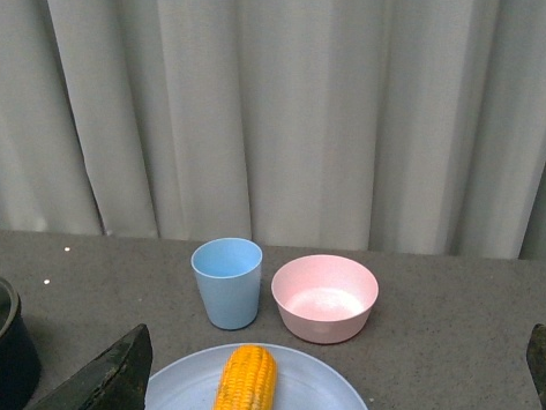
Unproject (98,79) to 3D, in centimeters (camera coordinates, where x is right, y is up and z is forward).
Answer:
(-20.8, 15.0, 56.8)

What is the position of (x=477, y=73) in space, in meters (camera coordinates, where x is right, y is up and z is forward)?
(0.247, 0.159, 0.553)

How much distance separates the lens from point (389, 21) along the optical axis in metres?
0.546

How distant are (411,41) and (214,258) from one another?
34.2cm

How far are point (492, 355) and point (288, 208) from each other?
0.317 meters

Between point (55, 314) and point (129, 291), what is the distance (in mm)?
87

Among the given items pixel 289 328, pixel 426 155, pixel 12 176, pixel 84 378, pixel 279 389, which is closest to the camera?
pixel 84 378

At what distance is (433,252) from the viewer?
2.124ft

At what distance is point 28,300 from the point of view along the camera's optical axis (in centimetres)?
57.5

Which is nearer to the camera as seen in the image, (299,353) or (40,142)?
(299,353)

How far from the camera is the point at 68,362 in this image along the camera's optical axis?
483 millimetres

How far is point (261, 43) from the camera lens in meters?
0.553

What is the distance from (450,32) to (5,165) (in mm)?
625

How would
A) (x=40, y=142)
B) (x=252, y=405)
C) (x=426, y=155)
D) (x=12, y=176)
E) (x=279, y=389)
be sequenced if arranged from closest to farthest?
1. (x=252, y=405)
2. (x=279, y=389)
3. (x=426, y=155)
4. (x=40, y=142)
5. (x=12, y=176)

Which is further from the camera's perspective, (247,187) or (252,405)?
(247,187)

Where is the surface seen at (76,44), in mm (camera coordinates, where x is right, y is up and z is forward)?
(-225, 184, 547)

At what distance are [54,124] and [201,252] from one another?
0.924ft

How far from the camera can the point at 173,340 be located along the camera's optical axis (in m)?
0.505

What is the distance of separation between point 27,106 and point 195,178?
23.1 cm

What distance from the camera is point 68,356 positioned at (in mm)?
490

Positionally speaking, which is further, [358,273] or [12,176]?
[12,176]

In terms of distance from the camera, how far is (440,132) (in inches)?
22.30

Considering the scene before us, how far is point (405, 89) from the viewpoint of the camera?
0.568m
